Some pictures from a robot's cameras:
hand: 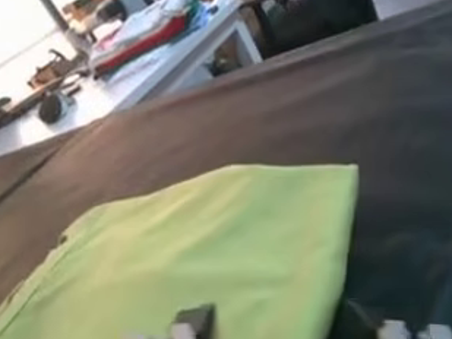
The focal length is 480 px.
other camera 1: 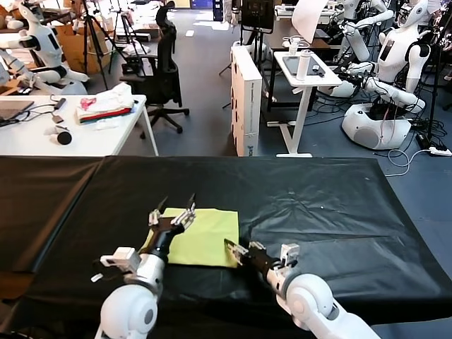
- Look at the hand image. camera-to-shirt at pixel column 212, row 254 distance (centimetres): 28
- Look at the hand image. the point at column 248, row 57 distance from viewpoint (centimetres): 127
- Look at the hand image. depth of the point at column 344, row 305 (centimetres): 24
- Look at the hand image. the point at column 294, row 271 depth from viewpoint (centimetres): 25
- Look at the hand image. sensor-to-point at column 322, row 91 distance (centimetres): 45
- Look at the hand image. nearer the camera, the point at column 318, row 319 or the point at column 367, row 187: point at column 318, row 319
